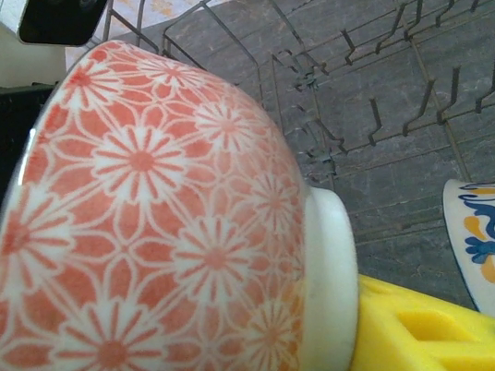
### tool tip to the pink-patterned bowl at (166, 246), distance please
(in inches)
1.6 inches

